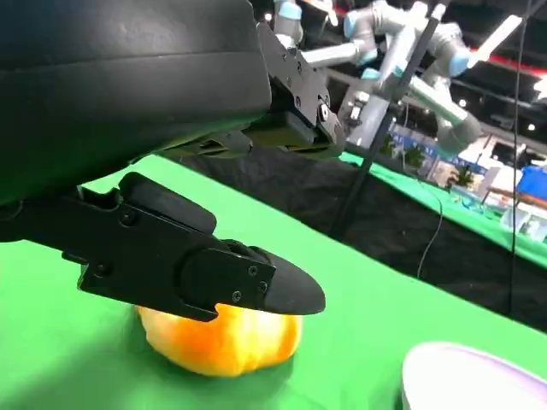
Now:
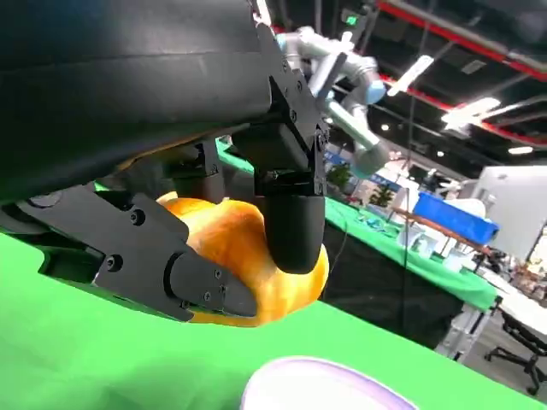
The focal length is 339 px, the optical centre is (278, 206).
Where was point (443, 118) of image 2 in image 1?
[534, 86]
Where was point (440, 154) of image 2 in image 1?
[531, 127]
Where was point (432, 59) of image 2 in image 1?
[520, 19]
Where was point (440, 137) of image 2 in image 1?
[532, 109]
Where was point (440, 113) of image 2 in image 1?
[531, 80]
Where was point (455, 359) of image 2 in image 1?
out of view
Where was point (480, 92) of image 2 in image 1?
out of view
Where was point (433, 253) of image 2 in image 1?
[545, 236]
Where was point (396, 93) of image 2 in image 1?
[474, 64]
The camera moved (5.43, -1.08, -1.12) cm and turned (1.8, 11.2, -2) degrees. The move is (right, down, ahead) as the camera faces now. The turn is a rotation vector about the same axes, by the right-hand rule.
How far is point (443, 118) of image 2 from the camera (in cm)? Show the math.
Same point in image 1: (534, 86)
Lens distortion: too large to triangulate
Estimated depth ≈ 592.1 cm
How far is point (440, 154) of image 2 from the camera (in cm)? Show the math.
Same point in image 1: (531, 127)
Lens distortion: too large to triangulate
Estimated depth ≈ 608.9 cm
